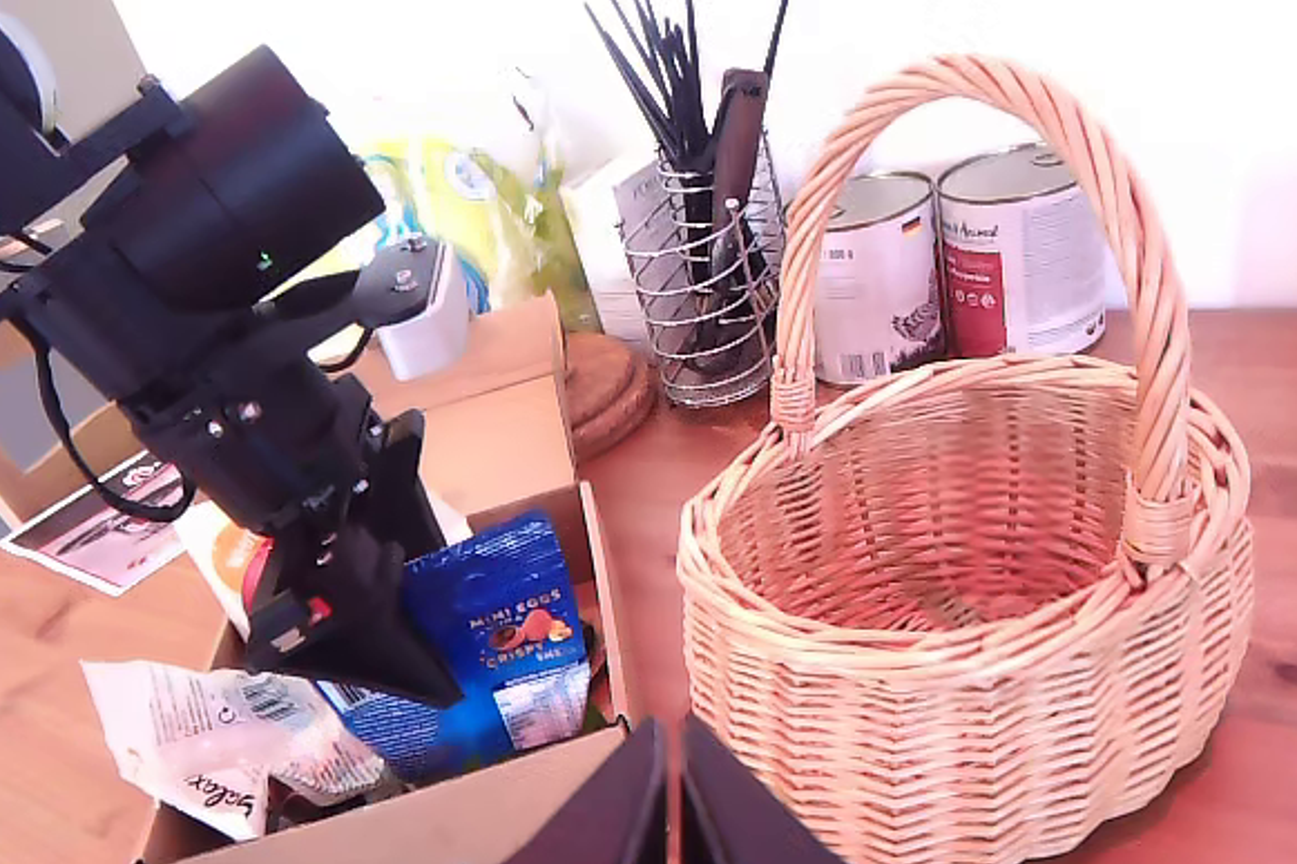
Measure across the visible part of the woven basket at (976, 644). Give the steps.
Real span: about 18.5 cm
Edge pixels: (771, 410), (1253, 580)
Span in the image = sqrt((1253 - 771)^2 + (580 - 410)^2) = 511 px
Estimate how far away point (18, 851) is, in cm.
51.7
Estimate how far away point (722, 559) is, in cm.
35.8
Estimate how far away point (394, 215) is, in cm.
81.9
